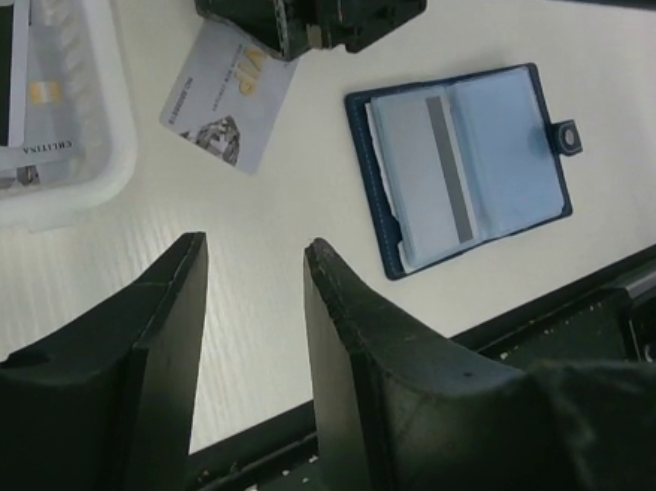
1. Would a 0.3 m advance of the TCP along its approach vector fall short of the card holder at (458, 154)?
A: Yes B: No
B
